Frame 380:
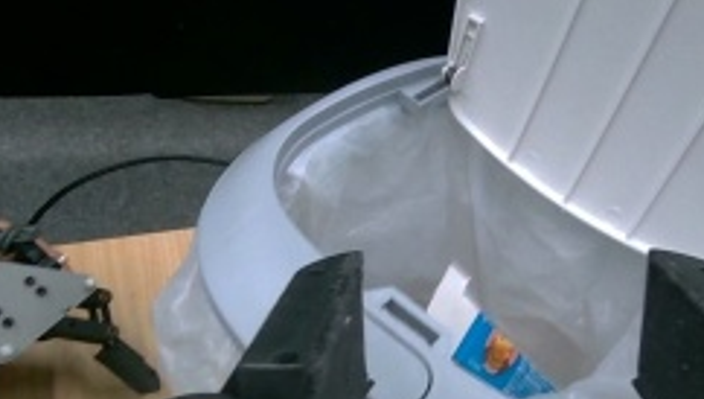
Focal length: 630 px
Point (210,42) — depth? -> 1469 mm
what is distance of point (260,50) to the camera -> 1514 mm
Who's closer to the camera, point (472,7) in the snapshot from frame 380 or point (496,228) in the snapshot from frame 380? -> point (472,7) in the snapshot from frame 380
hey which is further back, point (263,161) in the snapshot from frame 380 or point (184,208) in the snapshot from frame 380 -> point (184,208) in the snapshot from frame 380
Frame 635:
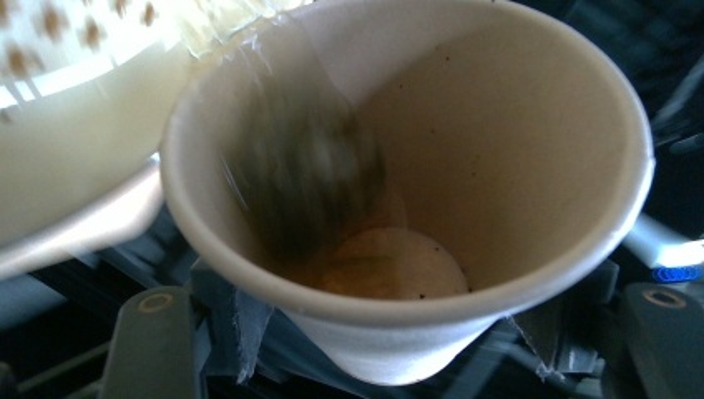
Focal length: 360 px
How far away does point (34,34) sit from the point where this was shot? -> 74 mm
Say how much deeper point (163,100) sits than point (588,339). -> 43 mm
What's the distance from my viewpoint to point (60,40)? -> 80 mm
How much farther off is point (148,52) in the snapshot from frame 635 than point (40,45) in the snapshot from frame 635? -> 27 mm
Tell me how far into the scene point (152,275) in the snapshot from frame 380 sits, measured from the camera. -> 497 mm
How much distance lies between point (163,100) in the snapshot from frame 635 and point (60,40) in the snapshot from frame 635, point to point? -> 32 mm
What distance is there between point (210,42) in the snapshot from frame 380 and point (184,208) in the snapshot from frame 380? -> 366 mm
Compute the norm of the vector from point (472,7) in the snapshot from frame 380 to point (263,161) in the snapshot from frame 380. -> 116 mm
